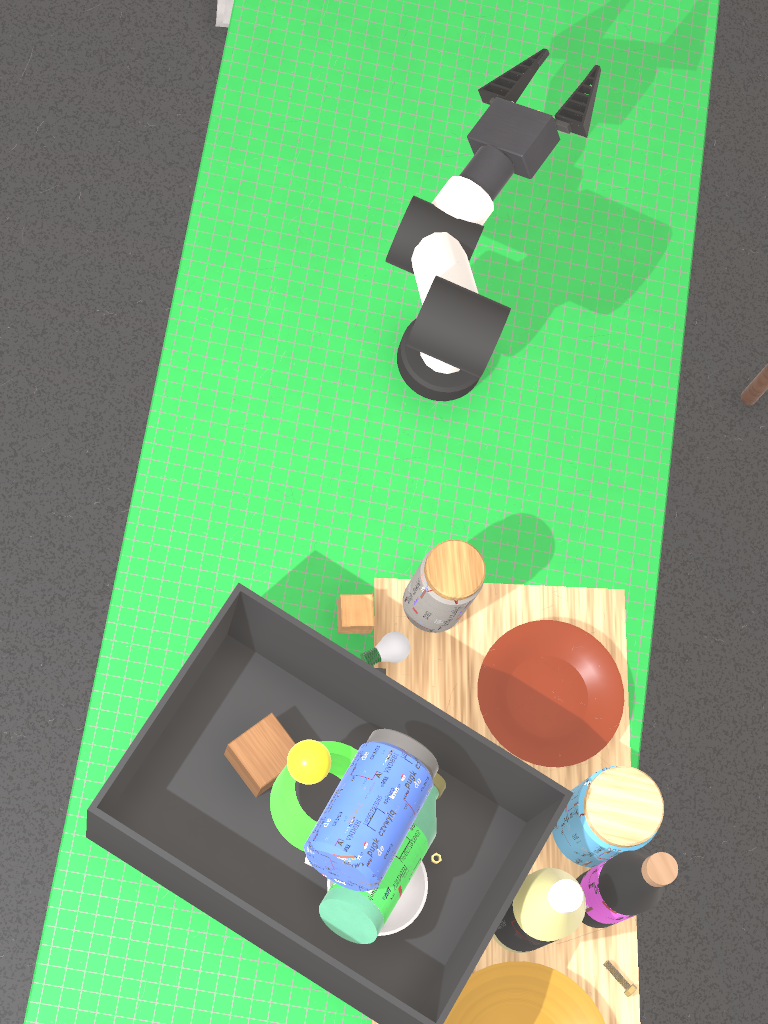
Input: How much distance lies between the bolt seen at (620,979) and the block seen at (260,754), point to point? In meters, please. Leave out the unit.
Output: 0.43
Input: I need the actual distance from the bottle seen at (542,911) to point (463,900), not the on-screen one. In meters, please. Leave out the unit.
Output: 0.17
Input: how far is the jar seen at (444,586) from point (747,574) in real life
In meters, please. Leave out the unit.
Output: 1.33
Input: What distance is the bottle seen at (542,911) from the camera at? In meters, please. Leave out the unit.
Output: 1.80
